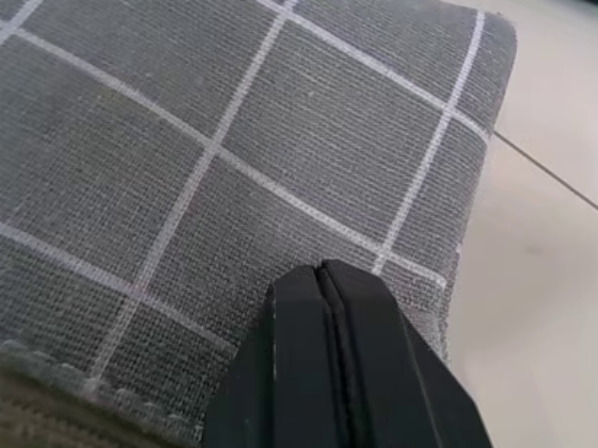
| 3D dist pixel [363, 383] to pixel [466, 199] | 2.8 in |
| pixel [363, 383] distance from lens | 2.4 in |
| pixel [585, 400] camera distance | 4.8 in |
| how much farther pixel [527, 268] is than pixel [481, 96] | 0.8 in |
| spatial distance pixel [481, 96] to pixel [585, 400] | 2.8 in |
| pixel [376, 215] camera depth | 4.4 in |
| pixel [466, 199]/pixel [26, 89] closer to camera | pixel [26, 89] |
